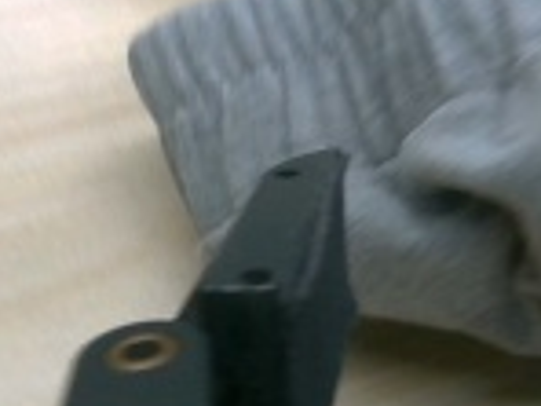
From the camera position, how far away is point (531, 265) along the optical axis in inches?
4.75

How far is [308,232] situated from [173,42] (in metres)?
0.087

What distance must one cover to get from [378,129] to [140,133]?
0.066 meters

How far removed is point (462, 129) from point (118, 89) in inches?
4.10

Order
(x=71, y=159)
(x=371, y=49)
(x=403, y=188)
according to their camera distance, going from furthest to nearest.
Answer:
(x=71, y=159)
(x=371, y=49)
(x=403, y=188)

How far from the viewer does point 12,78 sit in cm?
19.6

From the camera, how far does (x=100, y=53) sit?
0.202m

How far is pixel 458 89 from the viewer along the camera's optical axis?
0.125 meters

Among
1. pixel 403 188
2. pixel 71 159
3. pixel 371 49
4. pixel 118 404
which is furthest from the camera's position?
pixel 71 159

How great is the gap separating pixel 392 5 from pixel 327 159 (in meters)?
0.052

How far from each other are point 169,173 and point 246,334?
4.46 inches

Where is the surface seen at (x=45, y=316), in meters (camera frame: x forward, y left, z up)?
(0.166, 0.041, -0.021)

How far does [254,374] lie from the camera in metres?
0.075

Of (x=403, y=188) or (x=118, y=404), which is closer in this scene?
(x=118, y=404)

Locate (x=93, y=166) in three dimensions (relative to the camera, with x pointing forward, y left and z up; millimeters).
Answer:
(184, 37, 8)

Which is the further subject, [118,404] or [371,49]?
[371,49]

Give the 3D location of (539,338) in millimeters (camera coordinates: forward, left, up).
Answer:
(134, -47, -24)

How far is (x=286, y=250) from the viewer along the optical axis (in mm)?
80

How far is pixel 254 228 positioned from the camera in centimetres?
8.6

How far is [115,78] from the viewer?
19.8cm

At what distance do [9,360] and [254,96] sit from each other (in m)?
0.066

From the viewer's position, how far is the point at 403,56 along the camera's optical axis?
0.456ft
